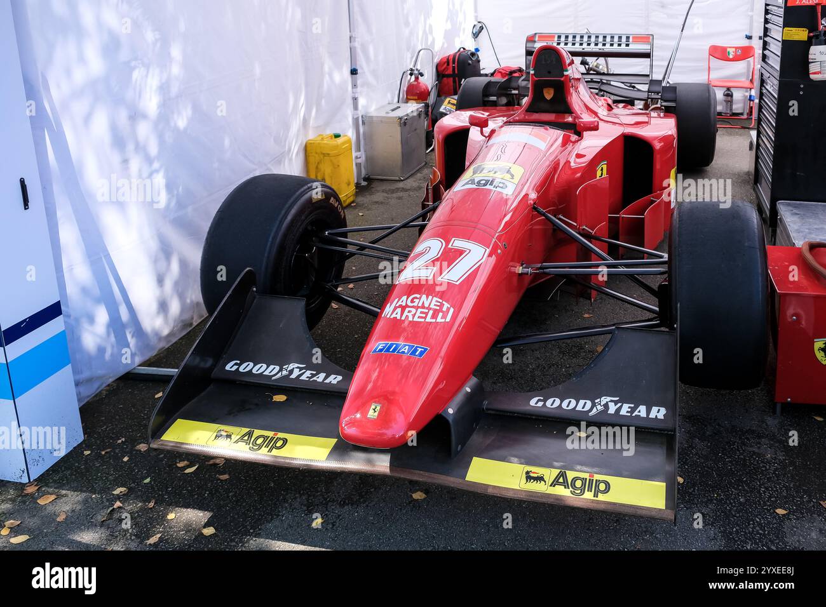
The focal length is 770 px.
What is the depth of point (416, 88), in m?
8.586
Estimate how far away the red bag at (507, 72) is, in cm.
796.1
